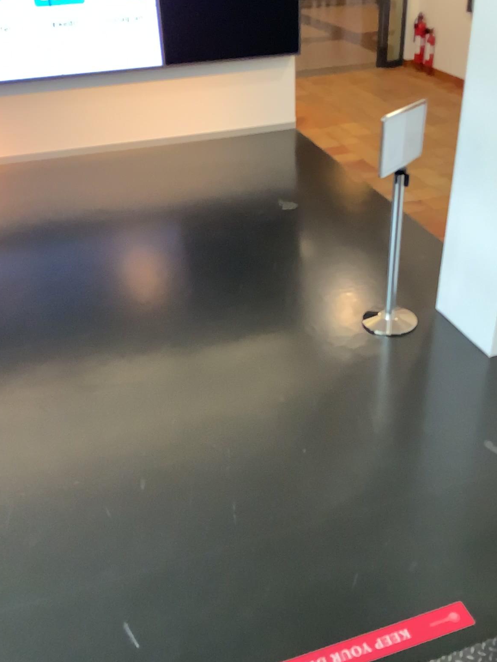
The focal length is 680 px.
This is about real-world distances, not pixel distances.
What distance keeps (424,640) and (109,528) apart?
1.39 metres

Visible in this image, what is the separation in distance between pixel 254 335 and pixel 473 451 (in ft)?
5.10

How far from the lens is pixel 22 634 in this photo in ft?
8.60

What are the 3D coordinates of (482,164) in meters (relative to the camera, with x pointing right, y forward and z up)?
(1.30, 3.70, 0.92)

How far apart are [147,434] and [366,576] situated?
1355mm

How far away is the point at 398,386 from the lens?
12.5 feet

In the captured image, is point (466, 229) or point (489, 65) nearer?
point (489, 65)

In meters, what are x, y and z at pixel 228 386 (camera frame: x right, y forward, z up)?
(-0.11, 3.88, -0.32)

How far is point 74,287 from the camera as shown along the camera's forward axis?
497 cm

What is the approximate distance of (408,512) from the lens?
120 inches

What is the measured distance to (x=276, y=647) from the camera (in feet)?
8.26

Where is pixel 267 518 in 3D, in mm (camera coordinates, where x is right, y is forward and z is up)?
(83, 3049, -838)

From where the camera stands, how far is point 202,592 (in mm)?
2737

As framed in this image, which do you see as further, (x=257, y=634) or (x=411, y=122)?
(x=411, y=122)

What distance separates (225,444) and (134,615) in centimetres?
101

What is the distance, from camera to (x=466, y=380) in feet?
12.6

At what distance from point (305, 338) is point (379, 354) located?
1.57ft

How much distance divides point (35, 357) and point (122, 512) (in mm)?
1469

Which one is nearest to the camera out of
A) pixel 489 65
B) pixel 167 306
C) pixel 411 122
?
pixel 489 65

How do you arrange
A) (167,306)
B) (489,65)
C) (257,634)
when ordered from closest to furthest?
(257,634) < (489,65) < (167,306)

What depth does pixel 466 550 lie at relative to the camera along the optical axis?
285cm

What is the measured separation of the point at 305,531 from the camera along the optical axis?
9.77 feet
